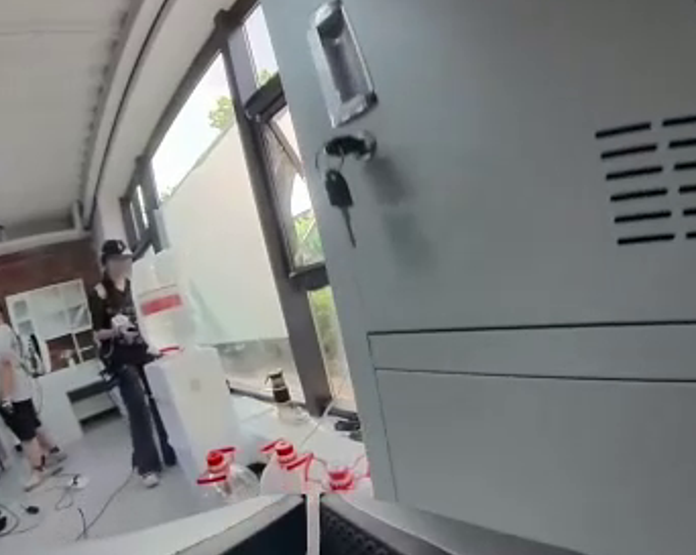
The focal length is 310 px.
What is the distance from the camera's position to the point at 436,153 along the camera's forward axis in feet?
0.637

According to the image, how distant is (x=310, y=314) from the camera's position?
1432mm

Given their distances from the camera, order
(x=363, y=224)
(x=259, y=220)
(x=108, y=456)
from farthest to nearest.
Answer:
(x=108, y=456) > (x=259, y=220) > (x=363, y=224)

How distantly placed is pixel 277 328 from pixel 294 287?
33.7 centimetres

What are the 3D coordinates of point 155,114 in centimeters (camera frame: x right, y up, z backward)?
(-140.6, 130.6, -204.3)

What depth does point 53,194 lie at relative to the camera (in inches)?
106.82

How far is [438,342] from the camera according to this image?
0.686 ft

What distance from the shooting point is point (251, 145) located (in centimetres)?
139.2

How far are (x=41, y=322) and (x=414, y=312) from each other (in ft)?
14.611

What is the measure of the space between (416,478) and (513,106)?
0.924 feet

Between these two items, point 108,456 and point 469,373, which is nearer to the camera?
point 469,373

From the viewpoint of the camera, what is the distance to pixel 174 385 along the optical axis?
1.133 m

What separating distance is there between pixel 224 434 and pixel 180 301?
647 millimetres

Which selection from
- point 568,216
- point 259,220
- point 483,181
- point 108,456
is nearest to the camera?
point 568,216

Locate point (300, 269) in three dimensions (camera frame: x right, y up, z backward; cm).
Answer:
(-21.0, 3.9, -136.6)

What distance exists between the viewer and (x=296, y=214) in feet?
4.630

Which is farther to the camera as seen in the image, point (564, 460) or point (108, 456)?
point (108, 456)

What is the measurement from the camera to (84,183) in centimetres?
275.5

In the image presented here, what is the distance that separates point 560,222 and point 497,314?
63mm

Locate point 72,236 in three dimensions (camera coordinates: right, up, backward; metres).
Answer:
(-3.439, 0.688, -3.109)

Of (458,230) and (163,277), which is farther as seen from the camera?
(163,277)

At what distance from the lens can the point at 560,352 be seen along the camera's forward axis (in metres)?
0.158

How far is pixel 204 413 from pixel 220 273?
39.05 inches
